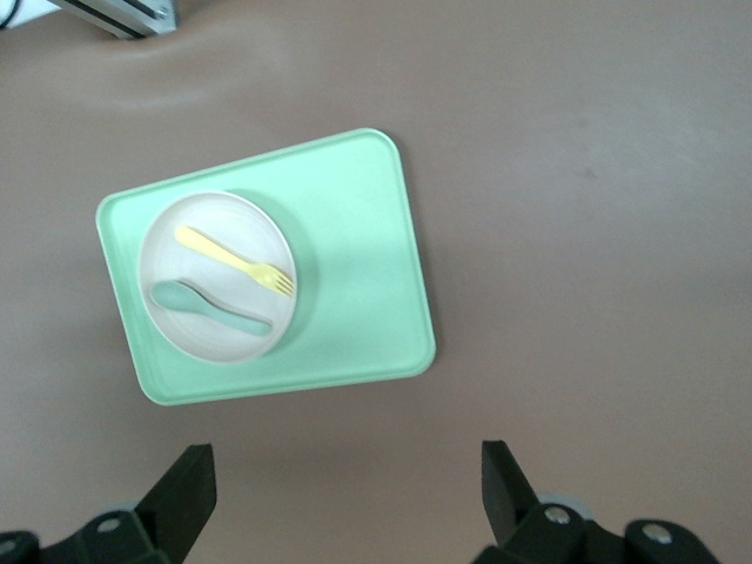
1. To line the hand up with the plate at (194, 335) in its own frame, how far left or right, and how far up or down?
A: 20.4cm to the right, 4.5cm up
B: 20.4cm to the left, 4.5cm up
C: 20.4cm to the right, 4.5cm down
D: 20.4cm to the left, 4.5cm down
D
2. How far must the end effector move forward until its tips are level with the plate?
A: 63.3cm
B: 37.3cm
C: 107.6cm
B
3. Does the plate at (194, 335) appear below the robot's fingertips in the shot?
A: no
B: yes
A
